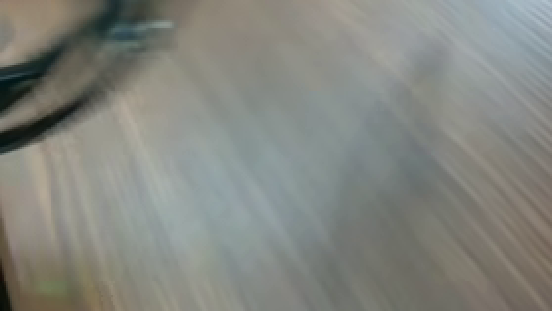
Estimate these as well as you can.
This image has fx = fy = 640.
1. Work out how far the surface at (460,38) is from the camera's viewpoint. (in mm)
266 millimetres
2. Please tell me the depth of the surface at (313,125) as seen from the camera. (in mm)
313 millimetres
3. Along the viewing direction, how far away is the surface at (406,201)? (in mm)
274 millimetres
